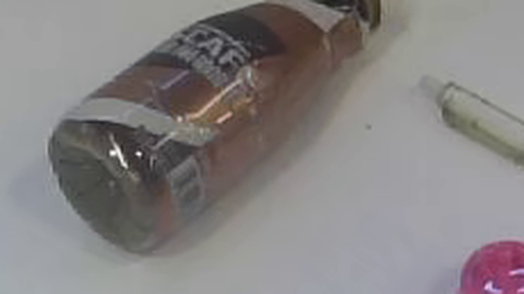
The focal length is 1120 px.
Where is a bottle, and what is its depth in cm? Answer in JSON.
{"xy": [156, 147], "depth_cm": 38.7}
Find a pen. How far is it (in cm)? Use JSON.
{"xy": [468, 112], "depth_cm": 44.6}
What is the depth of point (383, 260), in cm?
41.6
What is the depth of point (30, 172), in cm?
46.1
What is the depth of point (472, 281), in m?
0.39
